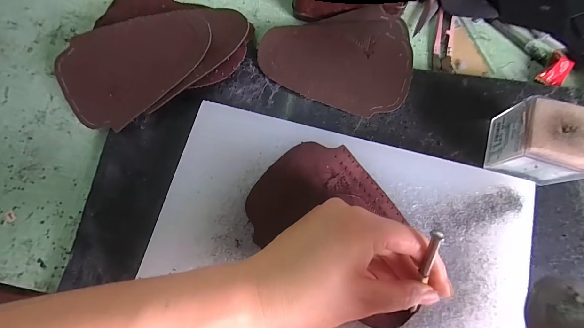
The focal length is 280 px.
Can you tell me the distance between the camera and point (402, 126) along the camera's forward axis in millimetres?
284

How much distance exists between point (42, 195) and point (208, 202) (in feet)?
0.65

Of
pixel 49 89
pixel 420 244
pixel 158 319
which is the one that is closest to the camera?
pixel 158 319

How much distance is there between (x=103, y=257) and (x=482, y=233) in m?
0.33

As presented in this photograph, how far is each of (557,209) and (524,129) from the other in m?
0.10

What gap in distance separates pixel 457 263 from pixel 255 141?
0.635ft

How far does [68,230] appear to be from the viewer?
28.6cm

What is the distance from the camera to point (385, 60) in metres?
0.29

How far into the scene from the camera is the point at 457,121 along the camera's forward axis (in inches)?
11.17

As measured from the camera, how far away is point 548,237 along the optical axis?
256 mm

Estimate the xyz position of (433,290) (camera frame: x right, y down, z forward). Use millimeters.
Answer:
(94, 84, 187)

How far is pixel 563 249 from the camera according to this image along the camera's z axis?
0.834 feet

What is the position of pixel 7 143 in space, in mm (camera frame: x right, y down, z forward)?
(-309, -22, 306)

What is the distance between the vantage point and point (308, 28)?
1.016ft

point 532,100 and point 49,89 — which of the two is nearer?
point 532,100

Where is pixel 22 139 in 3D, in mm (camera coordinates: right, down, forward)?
(-294, -26, 308)

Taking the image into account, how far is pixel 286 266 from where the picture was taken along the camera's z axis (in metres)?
0.17

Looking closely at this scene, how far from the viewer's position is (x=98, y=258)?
257mm

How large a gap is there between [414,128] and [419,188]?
7.2 cm

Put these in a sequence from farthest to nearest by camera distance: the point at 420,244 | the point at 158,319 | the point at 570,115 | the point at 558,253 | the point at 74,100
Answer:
the point at 74,100 > the point at 558,253 > the point at 570,115 > the point at 420,244 > the point at 158,319

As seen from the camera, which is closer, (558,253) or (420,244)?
(420,244)

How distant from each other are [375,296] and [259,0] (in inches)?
13.69

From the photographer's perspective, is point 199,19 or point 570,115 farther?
point 199,19
